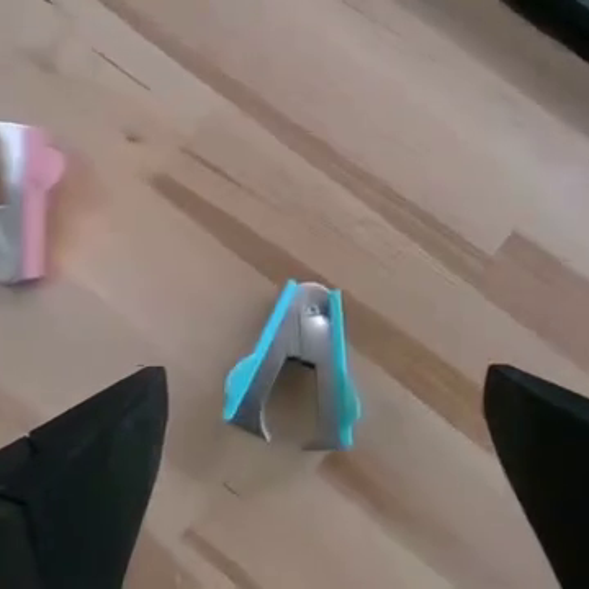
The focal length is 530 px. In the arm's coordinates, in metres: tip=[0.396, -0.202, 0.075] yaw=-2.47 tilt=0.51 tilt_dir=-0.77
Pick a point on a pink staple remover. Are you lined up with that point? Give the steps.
Pink staple remover: pixel (4, 238)
Spot straight below the gripper: (330, 380)
Offset right in the picture: about -0.117 m
Offset up in the picture: about 0.049 m
Picture right, in the arm's axes = (cos(yaw), sin(yaw)) = (cos(-2.47), sin(-2.47)) = (-0.783, -0.622)
Picture up, in the arm's axes = (-sin(yaw), cos(yaw)) = (0.622, -0.783)
Move = offset right * picture right + offset up * picture up = -0.117 * (-0.783, -0.622) + 0.049 * (0.622, -0.783) = (0.122, 0.034) m
Target = tip + move = (0.396, -0.202) + (0.122, 0.034) = (0.518, -0.168) m
Length of the move = sqrt(0.122^2 + 0.034^2) = 0.127 m
Lined up (within 0.02 m)? 0.127 >= 0.02, so no
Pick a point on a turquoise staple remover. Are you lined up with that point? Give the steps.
Turquoise staple remover: pixel (316, 336)
Spot straight below the gripper: (330, 380)
Offset right in the picture: about -0.004 m
Offset up in the picture: about 0.015 m
Picture right, in the arm's axes = (cos(yaw), sin(yaw)) = (cos(-2.47), sin(-2.47)) = (-0.783, -0.622)
Picture up, in the arm's axes = (-sin(yaw), cos(yaw)) = (0.622, -0.783)
Move = offset right * picture right + offset up * picture up = -0.004 * (-0.783, -0.622) + 0.015 * (0.622, -0.783) = (0.012, -0.009) m
Target = tip + move = (0.396, -0.202) + (0.012, -0.009) = (0.408, -0.211) m
Length of the move = sqrt(0.012^2 + (-0.009)^2) = 0.015 m
Lined up (within 0.02 m)? 0.015 < 0.02, so yes
